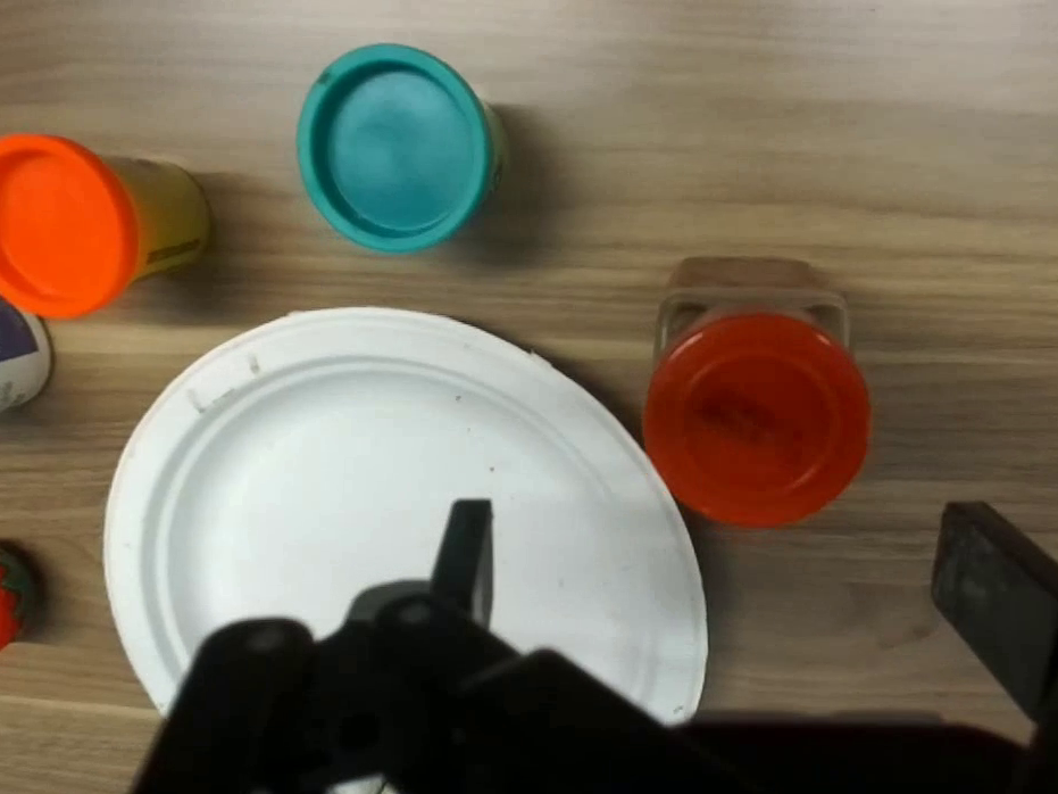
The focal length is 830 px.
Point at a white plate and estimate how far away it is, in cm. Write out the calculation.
Pixel: (367, 413)
Opposite edges: (109, 506), (680, 518)
Size in pixels = sqrt((680 - 109)^2 + (518 - 506)^2) = 571 px
Real size ≈ 19.9 cm
Depth = focal length * real size / size in pixels = 830 * 19.9 / 571 = 28.9 cm
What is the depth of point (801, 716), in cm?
29.9
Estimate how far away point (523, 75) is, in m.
0.25
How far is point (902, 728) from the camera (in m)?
0.10
